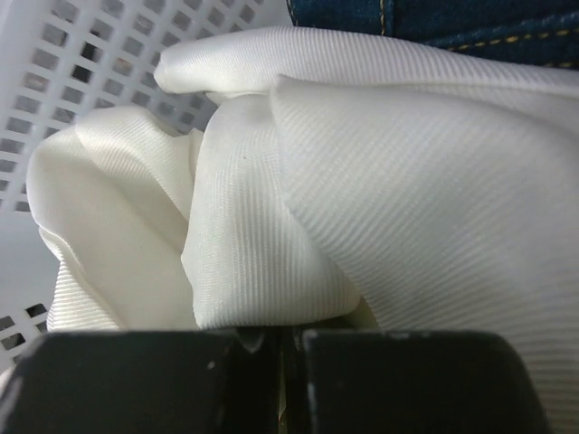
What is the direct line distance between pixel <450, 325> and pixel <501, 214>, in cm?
2.4 cm.
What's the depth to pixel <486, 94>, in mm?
74 mm.
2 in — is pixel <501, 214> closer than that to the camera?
Nope.
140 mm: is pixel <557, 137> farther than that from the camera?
Nope.
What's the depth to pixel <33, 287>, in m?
0.180 m.
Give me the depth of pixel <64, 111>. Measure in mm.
153 mm.
